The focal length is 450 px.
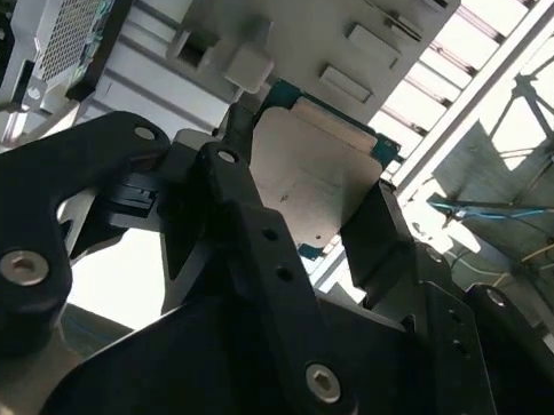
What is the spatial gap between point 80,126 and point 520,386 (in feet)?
0.354

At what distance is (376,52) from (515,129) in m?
1.136

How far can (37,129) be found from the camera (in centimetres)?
36.2

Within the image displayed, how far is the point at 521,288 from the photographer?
1567 millimetres

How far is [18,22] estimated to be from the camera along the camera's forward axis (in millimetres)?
280

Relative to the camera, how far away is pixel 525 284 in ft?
5.070

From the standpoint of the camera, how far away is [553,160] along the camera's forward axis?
140.0cm

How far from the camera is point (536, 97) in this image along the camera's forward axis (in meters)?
1.320

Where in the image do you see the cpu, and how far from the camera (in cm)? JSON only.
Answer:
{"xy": [314, 158], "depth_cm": 13.7}

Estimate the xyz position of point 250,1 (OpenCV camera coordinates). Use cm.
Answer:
(-2.6, -19.7, 42.2)

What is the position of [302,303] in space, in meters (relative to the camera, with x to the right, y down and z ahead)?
(0.004, 0.015, 0.074)

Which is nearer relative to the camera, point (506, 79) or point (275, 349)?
point (275, 349)

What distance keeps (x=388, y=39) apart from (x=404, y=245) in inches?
14.46

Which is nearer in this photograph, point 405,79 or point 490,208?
point 405,79

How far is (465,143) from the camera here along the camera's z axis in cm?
140.2

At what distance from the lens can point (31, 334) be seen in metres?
0.060

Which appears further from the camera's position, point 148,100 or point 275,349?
point 148,100

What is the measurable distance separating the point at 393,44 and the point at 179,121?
0.784ft
